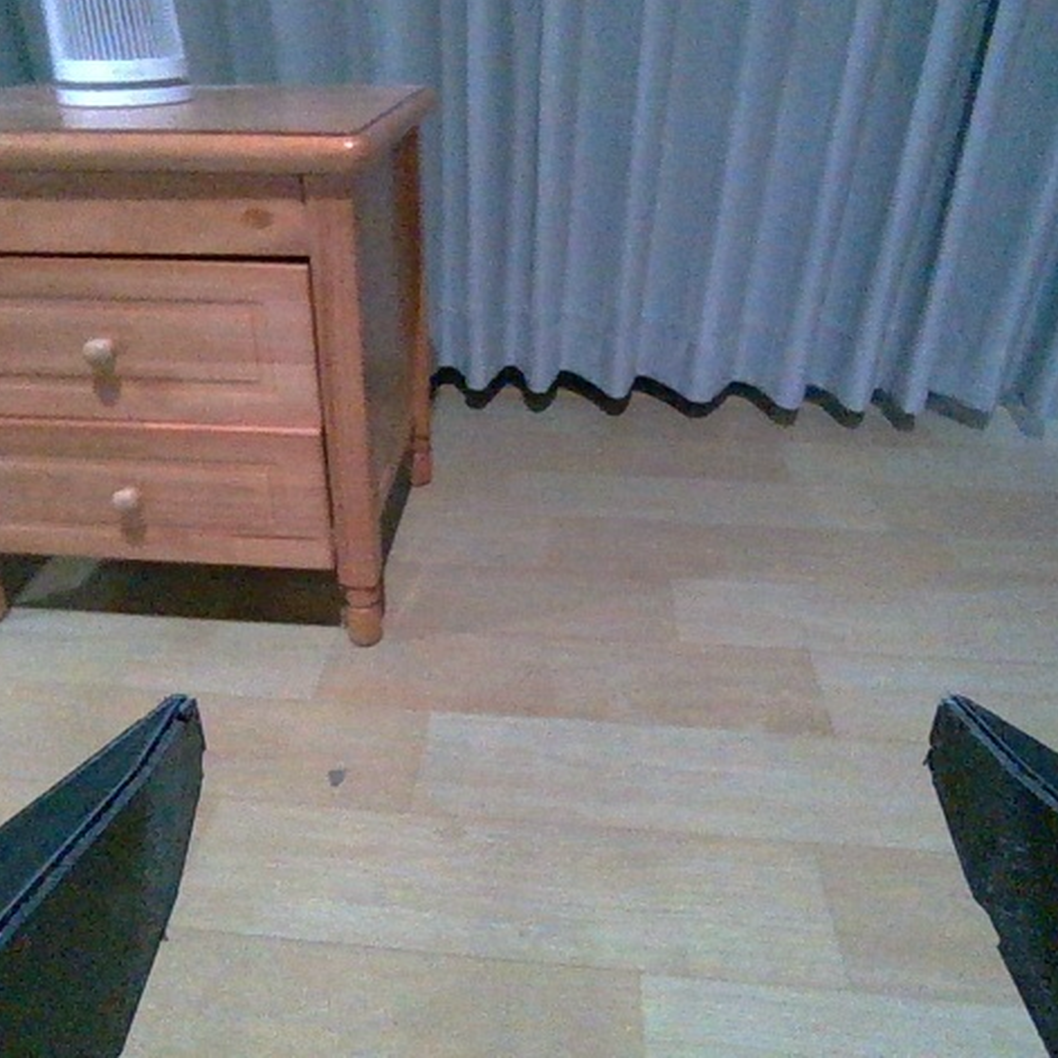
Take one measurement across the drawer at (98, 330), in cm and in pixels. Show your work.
Real size ~ 14.3 cm
Opposite edges: (96, 419), (100, 261)
Size in the image = sqrt((100 - 96)**2 + (419 - 261)**2) = 158 px
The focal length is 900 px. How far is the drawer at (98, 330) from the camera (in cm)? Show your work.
Distance from the camera = focal length * real size / size in the image = 900 * 14.3 / 158 = 81.5 cm
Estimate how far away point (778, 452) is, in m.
1.345
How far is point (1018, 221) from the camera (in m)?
1.137
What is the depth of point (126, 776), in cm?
8.5
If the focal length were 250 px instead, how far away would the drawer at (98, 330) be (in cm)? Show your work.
Distance from the camera = focal length * real size / size in the image = 250 * 14.3 / 158 = 22.6 cm
